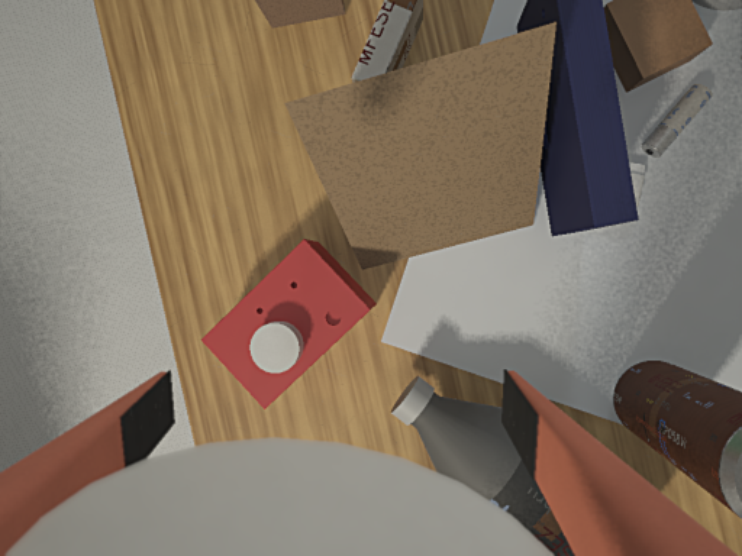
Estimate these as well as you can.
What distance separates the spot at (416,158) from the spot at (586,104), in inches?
3.6 inches
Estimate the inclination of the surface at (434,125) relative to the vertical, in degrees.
30 degrees
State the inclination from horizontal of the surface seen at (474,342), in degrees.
0 degrees
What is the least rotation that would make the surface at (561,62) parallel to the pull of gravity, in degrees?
2 degrees
